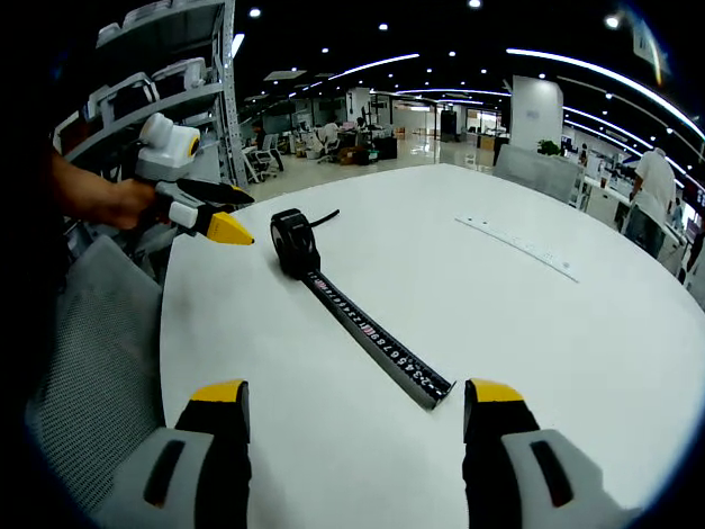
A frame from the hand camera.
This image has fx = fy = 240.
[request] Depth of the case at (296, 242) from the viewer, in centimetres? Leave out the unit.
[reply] 30.7
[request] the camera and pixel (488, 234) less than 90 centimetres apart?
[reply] yes
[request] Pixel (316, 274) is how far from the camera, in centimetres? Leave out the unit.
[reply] 32.0
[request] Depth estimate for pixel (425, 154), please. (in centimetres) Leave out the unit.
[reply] 467.2
